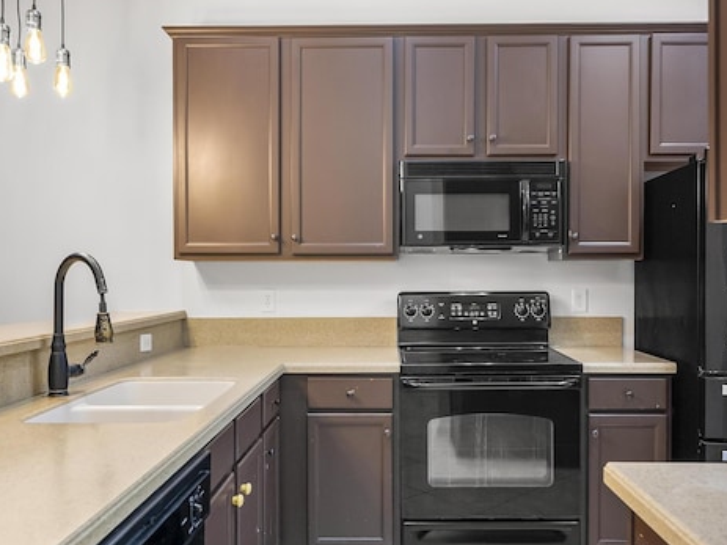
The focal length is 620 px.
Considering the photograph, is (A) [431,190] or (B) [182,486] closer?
(B) [182,486]

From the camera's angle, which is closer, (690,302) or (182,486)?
(182,486)

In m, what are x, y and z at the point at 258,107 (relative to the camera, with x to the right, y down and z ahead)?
(-0.48, -0.75, 2.88)

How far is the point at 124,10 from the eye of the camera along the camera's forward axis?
3229mm

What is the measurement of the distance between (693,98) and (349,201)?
1615 mm

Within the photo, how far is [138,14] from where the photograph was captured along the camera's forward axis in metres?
3.23

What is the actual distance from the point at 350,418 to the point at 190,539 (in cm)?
130

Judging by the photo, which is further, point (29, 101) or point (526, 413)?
point (29, 101)

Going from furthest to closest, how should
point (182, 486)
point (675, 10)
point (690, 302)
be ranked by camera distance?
point (675, 10) > point (690, 302) > point (182, 486)

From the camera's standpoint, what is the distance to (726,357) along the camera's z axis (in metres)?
2.34

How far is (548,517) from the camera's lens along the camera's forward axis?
252cm

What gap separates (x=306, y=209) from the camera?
287cm

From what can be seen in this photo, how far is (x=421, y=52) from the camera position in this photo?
2.87 meters

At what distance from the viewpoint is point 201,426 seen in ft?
4.75

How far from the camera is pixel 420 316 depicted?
3.07 metres

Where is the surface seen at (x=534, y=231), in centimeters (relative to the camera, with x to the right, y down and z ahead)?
(77, -18, 281)

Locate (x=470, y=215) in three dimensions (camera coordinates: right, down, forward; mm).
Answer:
(485, -255, 2830)

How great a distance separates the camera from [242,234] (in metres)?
2.88

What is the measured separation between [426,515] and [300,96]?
75.2 inches

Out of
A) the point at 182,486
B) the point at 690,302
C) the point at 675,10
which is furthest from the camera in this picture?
the point at 675,10

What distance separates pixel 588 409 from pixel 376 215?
1239 mm

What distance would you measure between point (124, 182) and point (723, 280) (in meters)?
2.78

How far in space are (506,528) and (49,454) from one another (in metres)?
1.89
